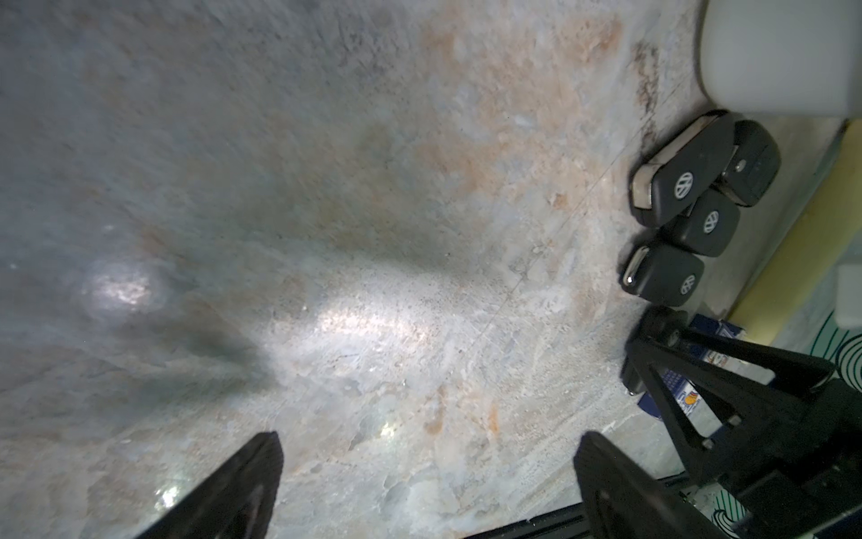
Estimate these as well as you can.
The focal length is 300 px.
- the small black chrome-rimmed car key at pixel (687, 165) width across: 1.3 inches
- the small black chrome-rimmed car key at pixel (687, 165) longest dimension: 2.6 inches
